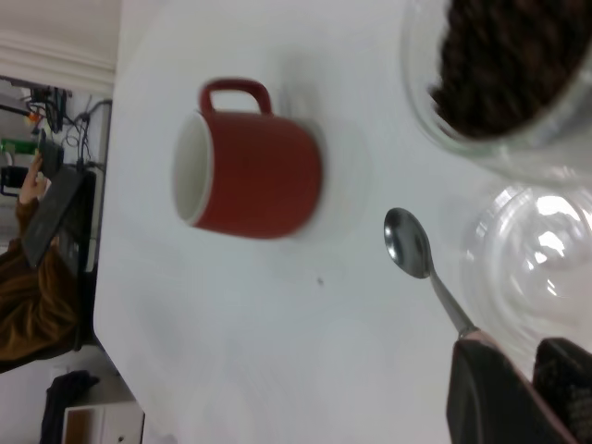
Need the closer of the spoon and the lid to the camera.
spoon
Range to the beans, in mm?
191
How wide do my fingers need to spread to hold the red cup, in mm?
110
